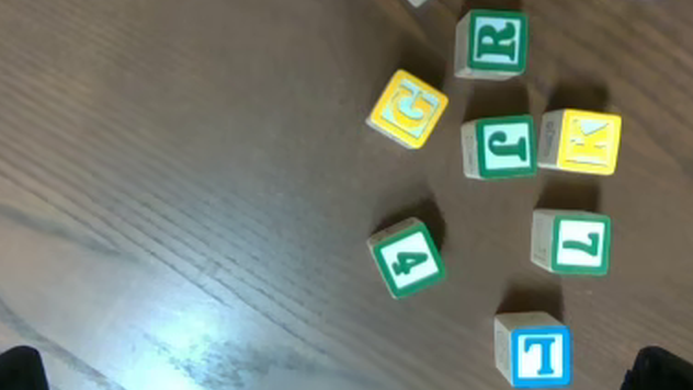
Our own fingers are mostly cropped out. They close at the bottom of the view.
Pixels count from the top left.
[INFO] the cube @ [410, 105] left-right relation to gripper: right
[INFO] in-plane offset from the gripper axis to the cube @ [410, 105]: right by 4 cm; down by 3 cm
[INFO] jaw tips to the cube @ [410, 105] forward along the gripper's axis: 21 cm
